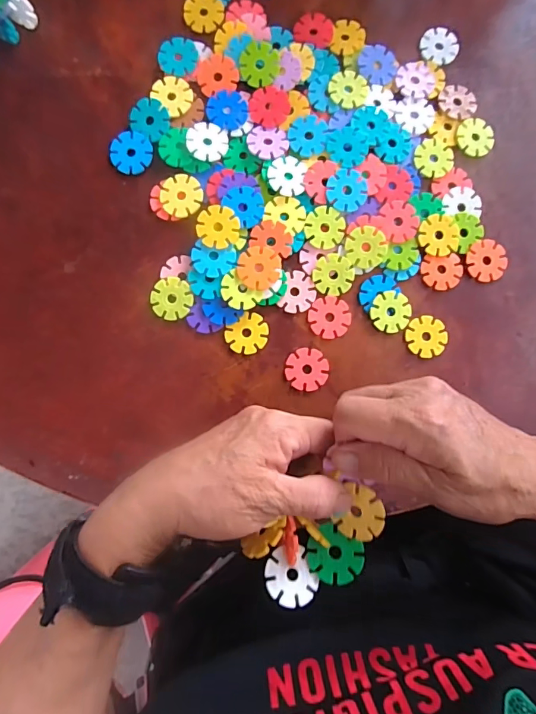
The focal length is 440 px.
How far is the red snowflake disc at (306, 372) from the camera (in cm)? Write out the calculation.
Endpoints: (283, 369), (329, 369)
True span ≈ 3.4 cm
Span in the image = 329 − 283 = 46 px
Depth = focal length × true span ÷ span in the image = 440 × 3.4 ÷ 46 = 32.5 cm
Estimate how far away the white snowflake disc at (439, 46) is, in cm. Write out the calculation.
Endpoints: (418, 46), (459, 46)
True span ≈ 3.4 cm
Span in the image = 459 − 418 = 41 px
Depth = focal length × true span ÷ span in the image = 440 × 3.4 ÷ 41 = 36.5 cm
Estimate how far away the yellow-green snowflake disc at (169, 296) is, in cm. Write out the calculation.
Endpoints: (171, 276), (171, 321)
True span ≈ 3.3 cm
Span in the image = 321 − 276 = 45 px
Depth = focal length × true span ÷ span in the image = 440 × 3.3 ÷ 45 = 32.3 cm
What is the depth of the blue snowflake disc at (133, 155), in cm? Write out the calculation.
Endpoints: (130, 130), (130, 175)
True span ≈ 3.5 cm
Span in the image = 175 − 130 = 45 px
Depth = focal length × true span ÷ span in the image = 440 × 3.5 ÷ 45 = 34.2 cm
